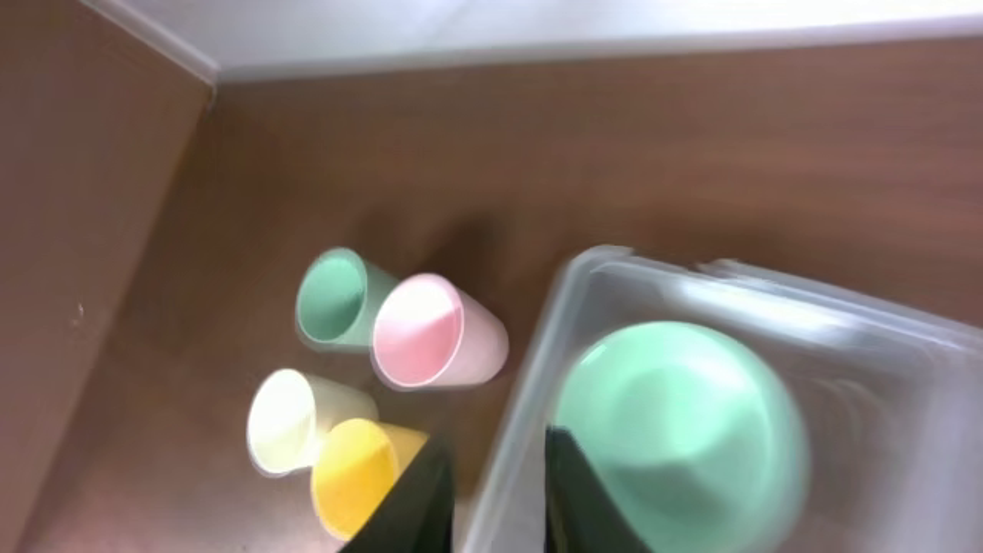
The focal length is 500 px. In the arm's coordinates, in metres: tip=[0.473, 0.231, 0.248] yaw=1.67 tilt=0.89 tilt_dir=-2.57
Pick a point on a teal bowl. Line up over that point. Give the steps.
Teal bowl: at (678, 412)
Going straight down, the gripper lands at: (683, 453)
Offset right in the picture ≈ 0.000 m
Offset up in the picture ≈ 0.022 m
Picture right, in the arm's axes = (cos(yaw), sin(yaw)) = (cos(1.67), sin(1.67)) = (-0.099, 0.995)
Picture up, in the arm's axes = (-sin(yaw), cos(yaw)) = (-0.995, -0.099)
Move = offset right * picture right + offset up * picture up = 0.000 * (-0.099, 0.995) + 0.022 * (-0.995, -0.099) = (-0.022, -0.002) m
Goal = tip + move = (0.473, 0.231) + (-0.022, -0.002) = (0.451, 0.229) m
Length of the move = sqrt((-0.022)^2 + (-0.002)^2) = 0.022 m
Lined up before moving (within 0.02 m)? 0.022 >= 0.02, so no
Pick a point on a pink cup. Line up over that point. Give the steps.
Pink cup: at (438, 335)
Going straight down, the gripper lands at: (683, 453)
Offset right in the picture ≈ -0.166 m
Offset up in the picture ≈ 0.084 m
Picture right, in the arm's axes = (cos(yaw), sin(yaw)) = (cos(1.67), sin(1.67)) = (-0.099, 0.995)
Picture up, in the arm's axes = (-sin(yaw), cos(yaw)) = (-0.995, -0.099)
Move = offset right * picture right + offset up * picture up = -0.166 * (-0.099, 0.995) + 0.084 * (-0.995, -0.099) = (-0.067, -0.173) m
Goal = tip + move = (0.473, 0.231) + (-0.067, -0.173) = (0.406, 0.058) m
Length of the move = sqrt((-0.067)^2 + (-0.173)^2) = 0.186 m
Lined up before moving (within 0.02 m)? 0.186 >= 0.02, so no
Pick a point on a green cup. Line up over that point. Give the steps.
Green cup: at (346, 284)
Going straight down, the gripper lands at: (683, 453)
Offset right in the picture ≈ -0.250 m
Offset up in the picture ≈ 0.132 m
Picture right, in the arm's axes = (cos(yaw), sin(yaw)) = (cos(1.67), sin(1.67)) = (-0.099, 0.995)
Picture up, in the arm's axes = (-sin(yaw), cos(yaw)) = (-0.995, -0.099)
Move = offset right * picture right + offset up * picture up = -0.250 * (-0.099, 0.995) + 0.132 * (-0.995, -0.099) = (-0.107, -0.262) m
Goal = tip + move = (0.473, 0.231) + (-0.107, -0.262) = (0.366, -0.031) m
Length of the move = sqrt((-0.107)^2 + (-0.262)^2) = 0.283 m
Lined up before moving (within 0.02 m)? 0.283 >= 0.02, so no
